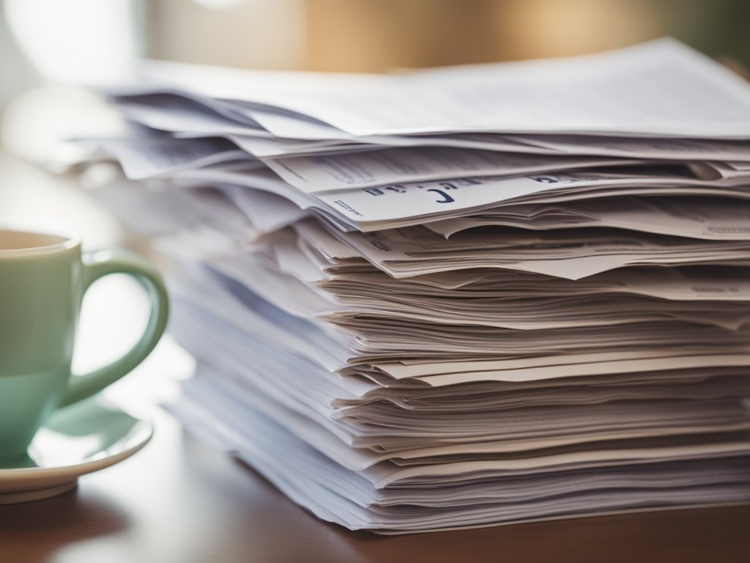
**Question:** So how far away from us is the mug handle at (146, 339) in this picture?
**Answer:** About 58.0 centimeters

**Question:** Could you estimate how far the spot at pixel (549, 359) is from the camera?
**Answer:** About 52.3 centimeters

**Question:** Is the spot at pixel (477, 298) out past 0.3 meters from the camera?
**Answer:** Yep

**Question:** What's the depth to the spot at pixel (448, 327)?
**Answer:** About 51.4 centimeters

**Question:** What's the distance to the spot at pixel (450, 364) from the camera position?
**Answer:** About 50.7 centimeters

